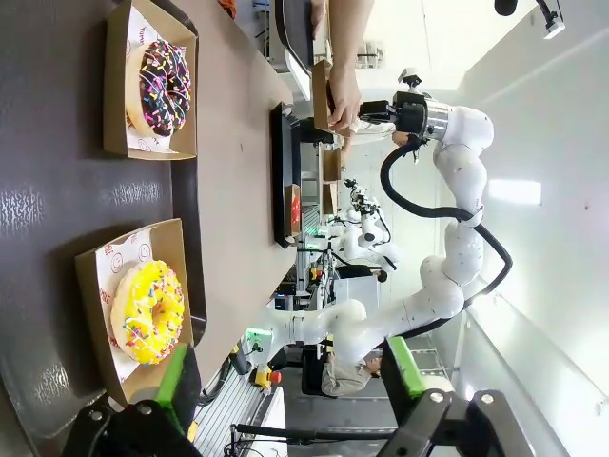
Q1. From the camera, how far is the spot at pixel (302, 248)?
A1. 8.2 ft.

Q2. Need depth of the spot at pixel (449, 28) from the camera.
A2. 12.1 ft.

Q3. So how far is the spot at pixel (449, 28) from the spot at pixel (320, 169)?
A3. 10.1 ft.

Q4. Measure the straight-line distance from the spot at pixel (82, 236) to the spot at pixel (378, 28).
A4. 15.9 ft.

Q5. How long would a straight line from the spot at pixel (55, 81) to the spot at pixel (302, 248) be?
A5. 7.7 ft.

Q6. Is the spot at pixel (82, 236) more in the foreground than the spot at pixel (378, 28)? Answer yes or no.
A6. Yes.

